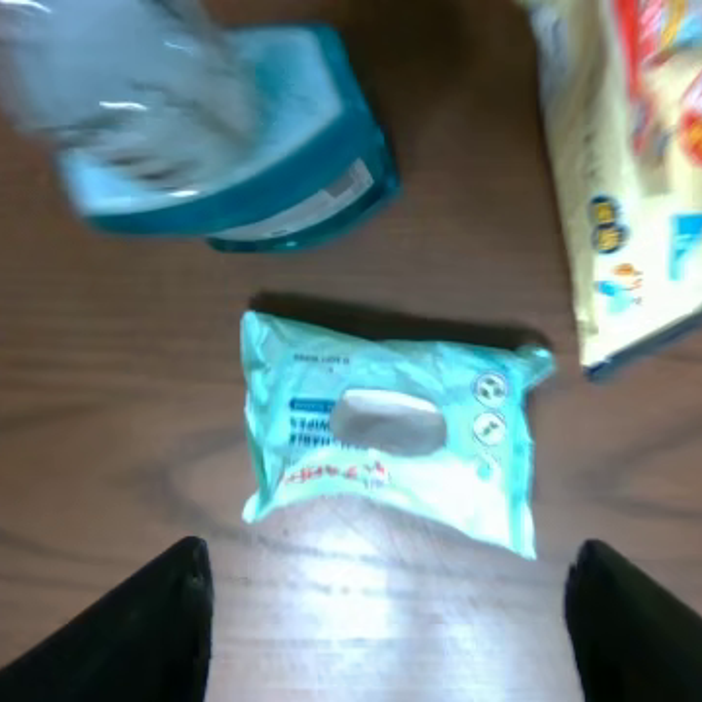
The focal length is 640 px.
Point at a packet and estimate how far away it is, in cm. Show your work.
Pixel: (387, 422)
Edge pixels: (246, 416), (530, 452)
Apparent size = √((530 − 246)² + (452 − 416)²) = 286 px
True size ≈ 11.1 cm
Distance from the camera = focal length × true size ÷ apparent size = 640 × 11.1 ÷ 286 = 24.8 cm
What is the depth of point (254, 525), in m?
0.280
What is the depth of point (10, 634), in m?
0.295
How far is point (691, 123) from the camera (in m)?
0.192
